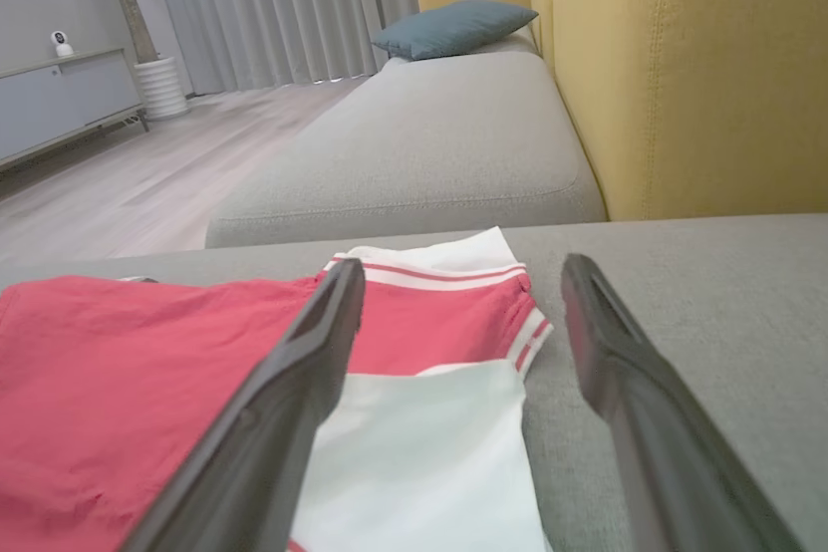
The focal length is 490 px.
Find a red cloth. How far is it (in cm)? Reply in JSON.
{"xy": [23, 455], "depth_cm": 26.4}
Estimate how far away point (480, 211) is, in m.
0.628
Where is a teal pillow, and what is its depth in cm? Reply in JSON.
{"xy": [439, 32], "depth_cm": 164.7}
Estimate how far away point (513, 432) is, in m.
0.219
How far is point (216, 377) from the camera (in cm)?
29.8
